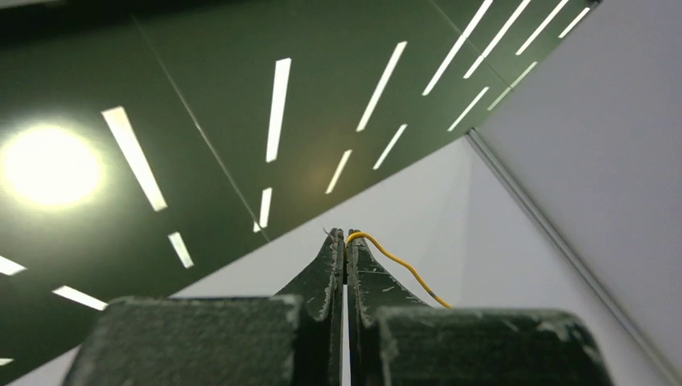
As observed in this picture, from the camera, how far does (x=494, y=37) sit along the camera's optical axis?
1.54 m

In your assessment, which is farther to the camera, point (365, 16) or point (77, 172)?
point (365, 16)

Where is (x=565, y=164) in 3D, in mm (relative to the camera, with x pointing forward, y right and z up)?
(845, 537, 70)

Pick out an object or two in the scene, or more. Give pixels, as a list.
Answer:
- orange-yellow wire [393,258]

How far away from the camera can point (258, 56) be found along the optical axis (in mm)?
1134

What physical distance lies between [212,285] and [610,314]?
3.252 feet

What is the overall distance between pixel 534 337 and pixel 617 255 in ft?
3.39

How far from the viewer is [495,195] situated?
0.96 metres

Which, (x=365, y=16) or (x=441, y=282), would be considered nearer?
(x=441, y=282)

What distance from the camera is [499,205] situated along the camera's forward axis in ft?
3.12

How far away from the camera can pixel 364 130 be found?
48.39 inches

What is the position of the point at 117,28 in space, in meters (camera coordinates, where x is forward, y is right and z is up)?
(1.015, -0.677, 0.486)

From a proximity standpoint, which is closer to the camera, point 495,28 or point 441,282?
point 441,282

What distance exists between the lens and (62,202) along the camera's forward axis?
35.49 inches

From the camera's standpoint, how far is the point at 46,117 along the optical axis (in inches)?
35.82

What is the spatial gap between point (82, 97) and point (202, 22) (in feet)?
1.38

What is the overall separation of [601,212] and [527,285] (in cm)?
24.4

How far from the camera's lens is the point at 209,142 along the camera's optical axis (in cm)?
101.6
